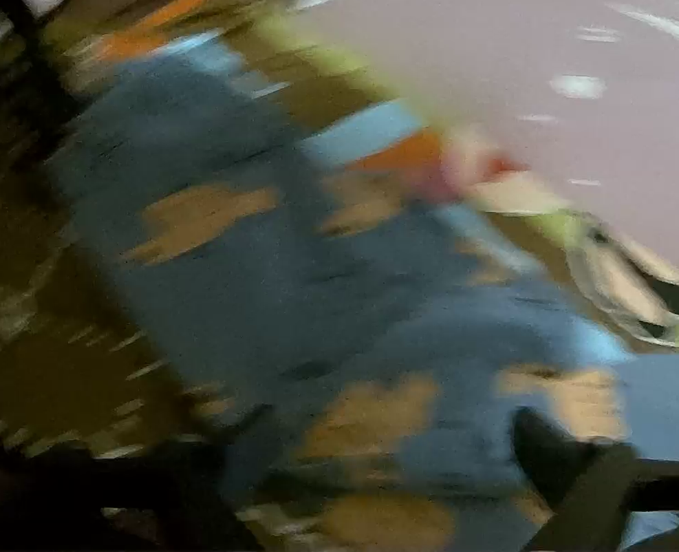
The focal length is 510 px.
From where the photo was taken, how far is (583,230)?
15.79 inches

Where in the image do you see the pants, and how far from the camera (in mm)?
[265,266], 251 mm

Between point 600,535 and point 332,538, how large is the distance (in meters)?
0.127

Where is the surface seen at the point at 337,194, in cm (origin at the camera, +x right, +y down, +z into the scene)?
(-0.2, -5.0, 31.4)

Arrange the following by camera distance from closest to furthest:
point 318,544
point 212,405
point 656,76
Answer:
point 318,544 < point 212,405 < point 656,76

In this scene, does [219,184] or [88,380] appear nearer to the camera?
[88,380]

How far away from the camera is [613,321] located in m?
0.326

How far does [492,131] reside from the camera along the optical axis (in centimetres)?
50.3

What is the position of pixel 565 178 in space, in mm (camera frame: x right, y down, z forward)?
(225, -100, 477)

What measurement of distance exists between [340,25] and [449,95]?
159mm

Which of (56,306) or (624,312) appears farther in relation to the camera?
(624,312)

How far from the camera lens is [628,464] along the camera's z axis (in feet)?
0.251

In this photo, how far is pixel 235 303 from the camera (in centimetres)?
22.9

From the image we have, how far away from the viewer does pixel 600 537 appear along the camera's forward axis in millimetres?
56

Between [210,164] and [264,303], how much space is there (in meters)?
0.110

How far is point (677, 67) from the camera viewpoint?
376 millimetres

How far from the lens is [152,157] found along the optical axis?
282mm

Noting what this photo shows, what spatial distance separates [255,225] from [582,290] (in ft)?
0.765
